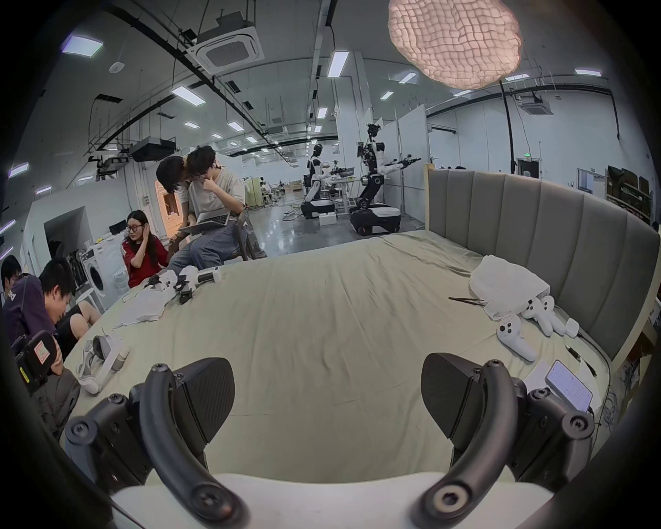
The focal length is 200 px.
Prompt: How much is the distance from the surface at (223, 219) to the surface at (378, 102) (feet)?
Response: Approximately 23ft.

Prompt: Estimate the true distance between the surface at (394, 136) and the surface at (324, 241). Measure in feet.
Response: About 8ft, straight-line.

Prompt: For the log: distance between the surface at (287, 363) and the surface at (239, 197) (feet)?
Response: Looks like 4ft.

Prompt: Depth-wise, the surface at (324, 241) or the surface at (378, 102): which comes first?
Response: It looks like the surface at (324, 241) is nearer.

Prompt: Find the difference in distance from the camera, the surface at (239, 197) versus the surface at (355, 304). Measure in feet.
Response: I'd say 3ft.

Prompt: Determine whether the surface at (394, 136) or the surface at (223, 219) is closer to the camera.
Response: The nearer one is the surface at (223, 219).

